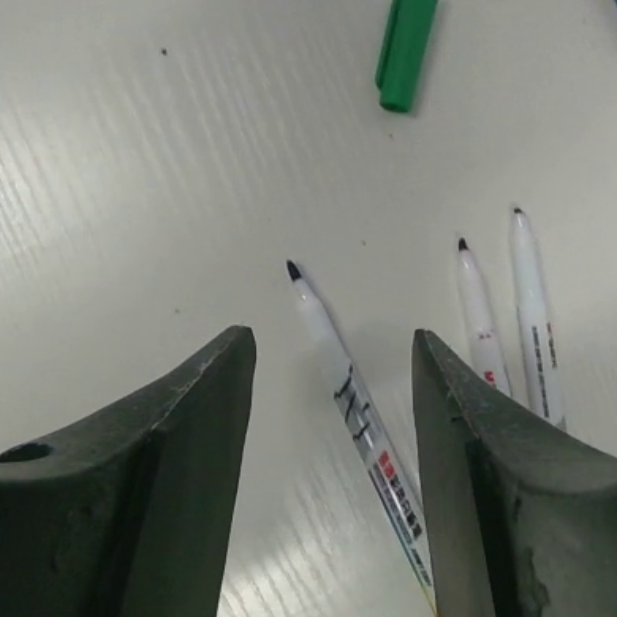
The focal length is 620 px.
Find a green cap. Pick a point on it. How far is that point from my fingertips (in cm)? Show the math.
Where the fingertips would meet: at (362, 346), depth ≈ 14.9 cm
Green cap: at (407, 45), depth ≈ 19.8 cm
Forward = object depth - fingertip depth = 19.8 - 14.9 = 4.9 cm
Right of the fingertips ≈ 1.5 cm
Down from the fingertips ≈ -9.0 cm
Distance = sqrt(forward^2 + right^2 + down^2) = sqrt(4.9^2 + 1.5^2 + (-9.0)^2) = 10.4 cm
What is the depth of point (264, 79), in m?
0.20
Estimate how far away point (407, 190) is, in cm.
20.5
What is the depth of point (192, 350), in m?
0.20
